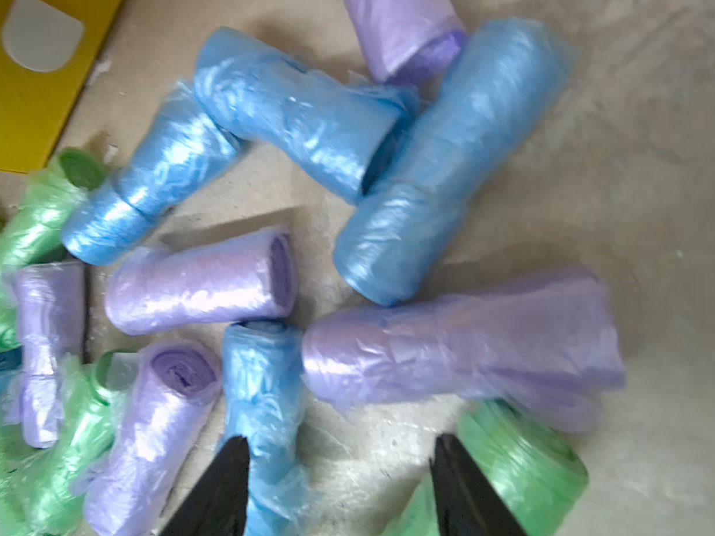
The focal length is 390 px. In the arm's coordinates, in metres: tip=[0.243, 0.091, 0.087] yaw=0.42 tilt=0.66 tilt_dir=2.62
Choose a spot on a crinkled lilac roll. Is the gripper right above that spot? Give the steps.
Crinkled lilac roll: pixel (459, 353)
Going straight down, the gripper lands at: (399, 392)
Offset right in the image: about 0.022 m
Offset up in the image: about 0.015 m
Image right, in the arm's axes = (cos(yaw), sin(yaw)) = (cos(0.42), sin(0.42)) = (0.913, 0.408)
Image up, in the arm's axes = (-sin(yaw), cos(yaw)) = (-0.408, 0.913)
Move = offset right * image right + offset up * image up = 0.022 * (0.913, 0.408) + 0.015 * (-0.408, 0.913) = (0.014, 0.023) m
Target = tip + move = (0.243, 0.091) + (0.014, 0.023) = (0.257, 0.114) m
Length of the move = sqrt(0.014^2 + 0.023^2) = 0.027 m
Lined up (within 0.02 m)? 0.027 >= 0.02, so no
